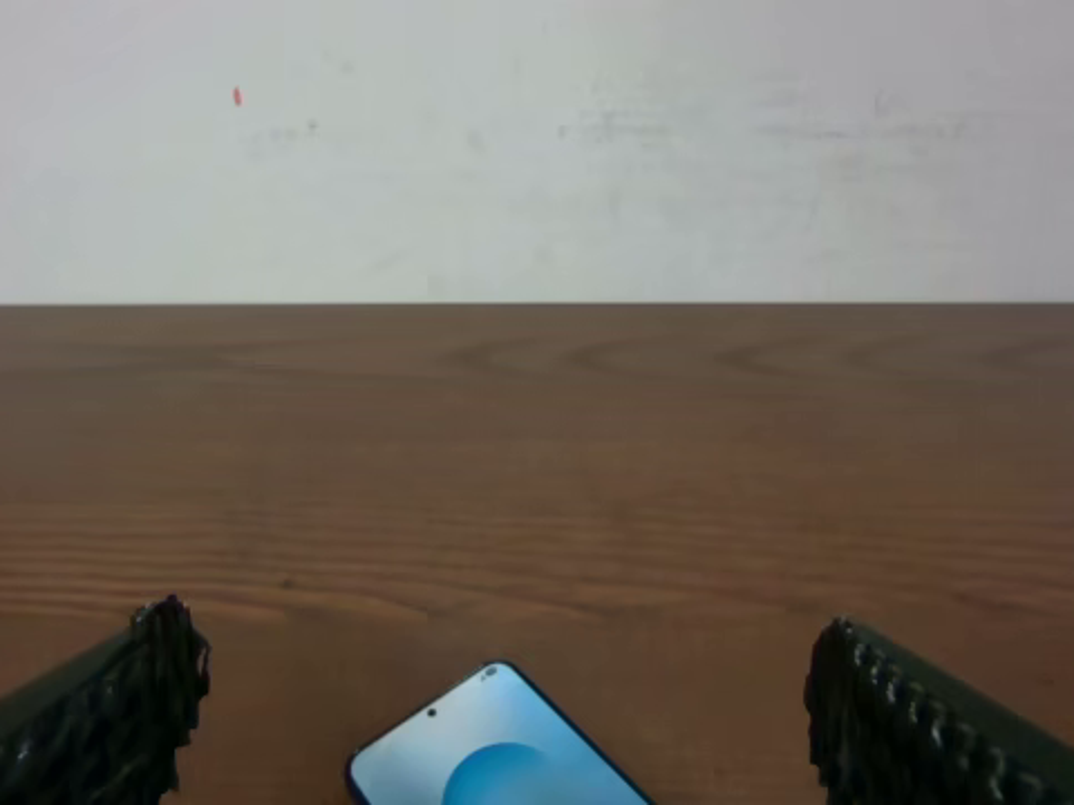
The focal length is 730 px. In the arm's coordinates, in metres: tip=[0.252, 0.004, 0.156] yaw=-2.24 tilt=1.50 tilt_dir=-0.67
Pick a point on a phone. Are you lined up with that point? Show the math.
Phone: pixel (486, 747)
Where the gripper would land if lowered vertically: below the picture
Error right in the picture ~ -0.006 m
Error up in the picture ~ 0.096 m
Picture right, in the arm's axes = (cos(yaw), sin(yaw)) = (cos(-2.24), sin(-2.24)) = (-0.620, -0.784)
Picture up, in the arm's axes = (-sin(yaw), cos(yaw)) = (0.784, -0.620)
Move = error right * picture right + error up * picture up = -0.006 * (-0.620, -0.784) + 0.096 * (0.784, -0.620) = (0.079, -0.055) m
Goal = tip + move = (0.252, 0.004) + (0.079, -0.055) = (0.331, -0.051) m
Distance to move = sqrt(0.079**2 + (-0.055)**2) = 0.096 m
Lined up (within 0.02 m)? 0.096 >= 0.02, so no
